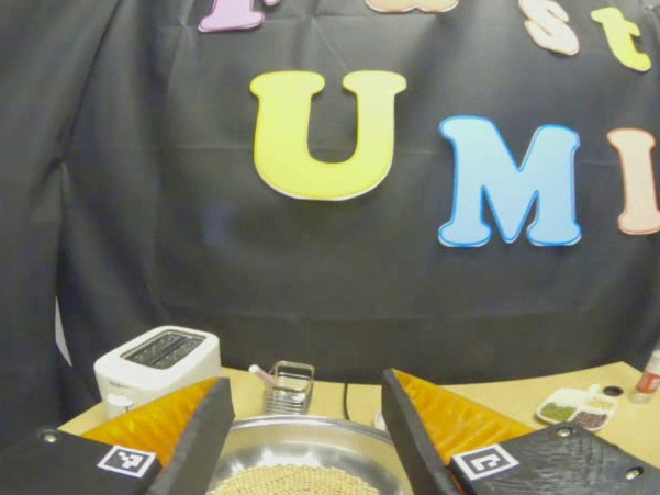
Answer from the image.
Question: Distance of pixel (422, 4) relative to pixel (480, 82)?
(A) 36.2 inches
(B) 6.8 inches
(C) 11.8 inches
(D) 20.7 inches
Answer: C

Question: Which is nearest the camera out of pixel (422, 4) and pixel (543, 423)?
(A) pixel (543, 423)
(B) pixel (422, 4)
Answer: A

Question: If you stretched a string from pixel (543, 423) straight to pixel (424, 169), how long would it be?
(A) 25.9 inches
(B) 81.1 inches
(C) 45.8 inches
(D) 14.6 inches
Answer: A

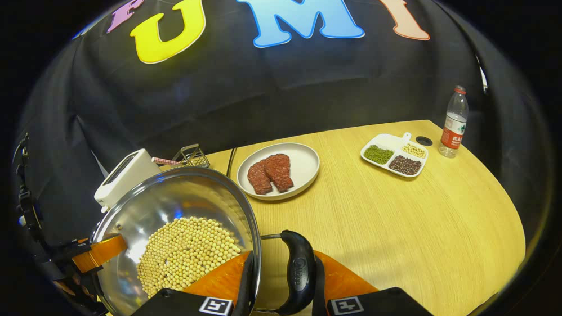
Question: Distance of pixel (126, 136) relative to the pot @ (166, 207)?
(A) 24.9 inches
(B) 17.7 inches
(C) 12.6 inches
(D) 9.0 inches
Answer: A

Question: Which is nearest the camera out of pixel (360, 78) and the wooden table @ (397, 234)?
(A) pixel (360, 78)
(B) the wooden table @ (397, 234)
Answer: B

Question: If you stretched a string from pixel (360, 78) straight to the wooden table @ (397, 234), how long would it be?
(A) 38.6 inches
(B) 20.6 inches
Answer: B

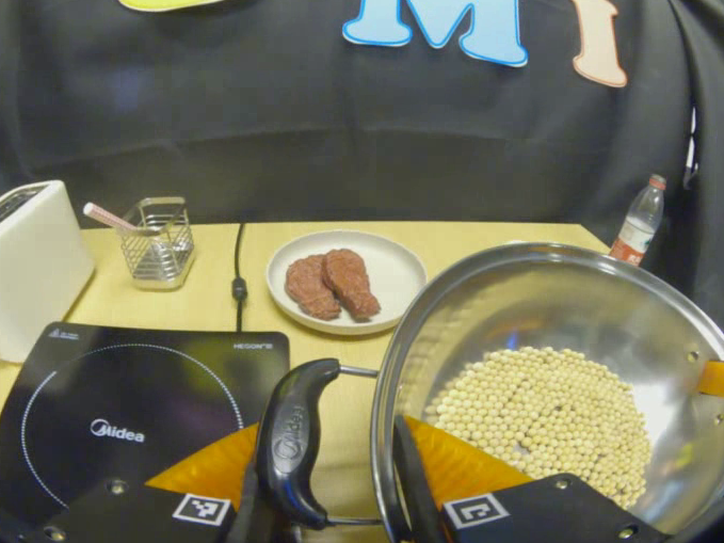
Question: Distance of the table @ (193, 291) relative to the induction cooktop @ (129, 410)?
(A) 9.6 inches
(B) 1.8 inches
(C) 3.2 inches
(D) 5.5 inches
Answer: A

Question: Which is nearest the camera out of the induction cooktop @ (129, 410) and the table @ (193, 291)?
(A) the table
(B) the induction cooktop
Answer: B

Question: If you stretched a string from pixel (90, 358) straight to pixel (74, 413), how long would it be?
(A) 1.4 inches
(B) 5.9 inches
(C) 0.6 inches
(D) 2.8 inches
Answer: D

